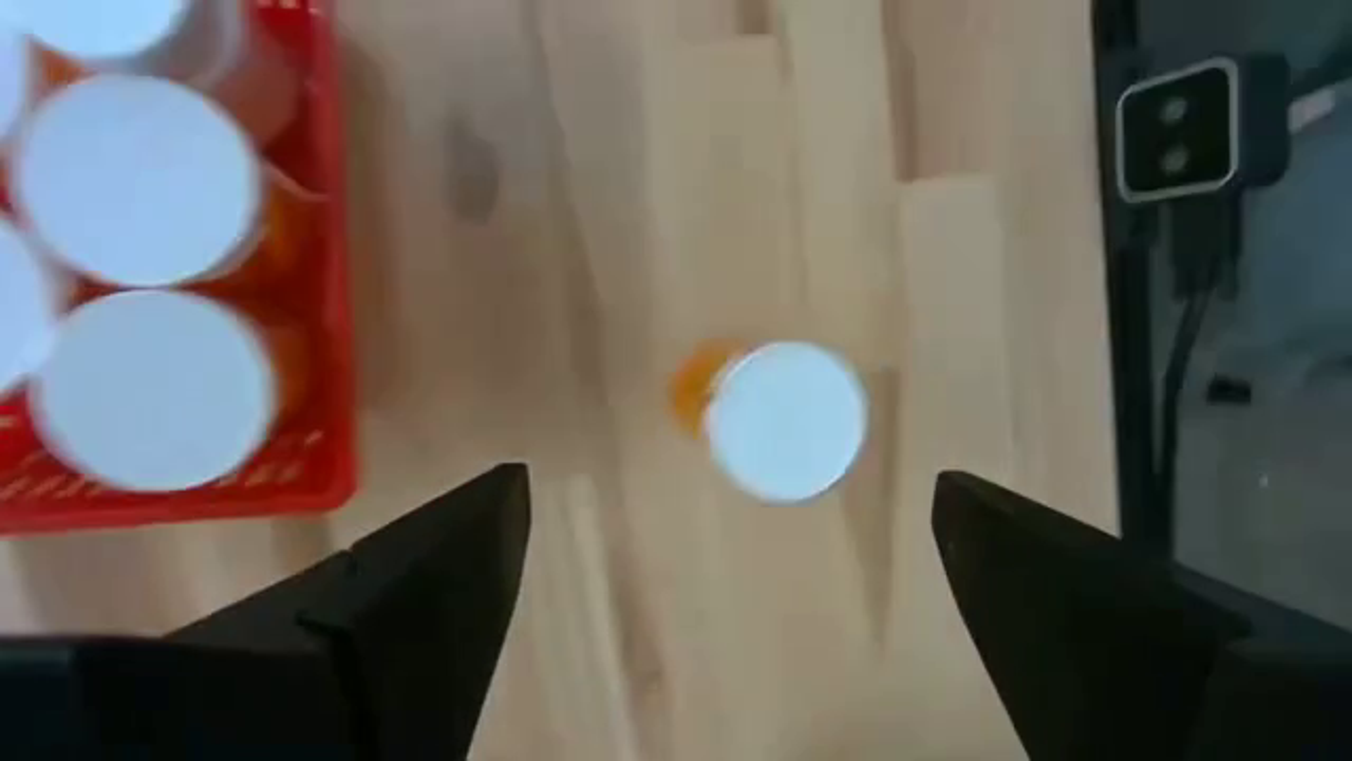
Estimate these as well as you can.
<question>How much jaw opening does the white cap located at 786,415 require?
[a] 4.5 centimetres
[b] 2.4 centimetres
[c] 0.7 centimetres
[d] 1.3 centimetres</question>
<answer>a</answer>
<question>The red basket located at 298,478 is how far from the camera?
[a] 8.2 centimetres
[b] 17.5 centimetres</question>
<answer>b</answer>
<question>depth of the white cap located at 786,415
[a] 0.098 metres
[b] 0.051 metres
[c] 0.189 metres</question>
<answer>c</answer>
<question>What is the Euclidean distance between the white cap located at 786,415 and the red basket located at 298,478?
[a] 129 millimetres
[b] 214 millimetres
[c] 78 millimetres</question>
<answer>a</answer>
